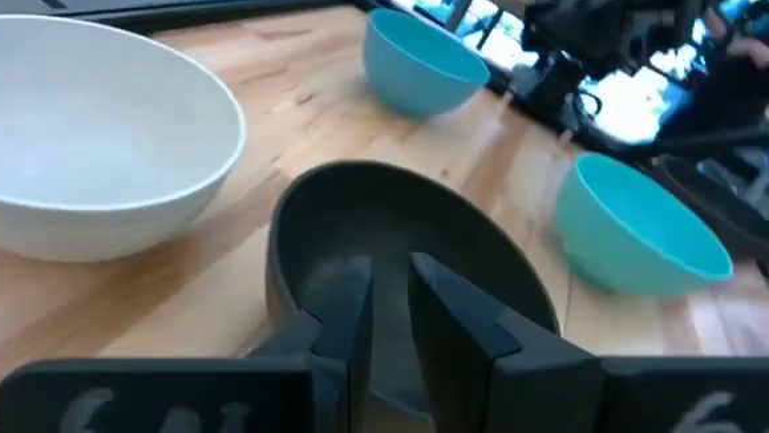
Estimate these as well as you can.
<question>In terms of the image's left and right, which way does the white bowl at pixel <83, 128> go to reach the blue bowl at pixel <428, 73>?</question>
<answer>right</answer>
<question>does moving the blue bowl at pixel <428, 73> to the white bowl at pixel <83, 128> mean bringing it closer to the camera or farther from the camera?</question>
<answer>closer</answer>
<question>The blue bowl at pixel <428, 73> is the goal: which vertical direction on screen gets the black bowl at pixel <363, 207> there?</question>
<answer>up</answer>
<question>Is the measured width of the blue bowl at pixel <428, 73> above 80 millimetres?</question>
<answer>Yes.</answer>
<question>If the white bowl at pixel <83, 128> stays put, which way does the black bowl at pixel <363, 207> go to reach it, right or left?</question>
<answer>left</answer>
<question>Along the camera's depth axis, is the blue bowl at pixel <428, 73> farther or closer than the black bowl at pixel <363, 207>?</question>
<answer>farther</answer>
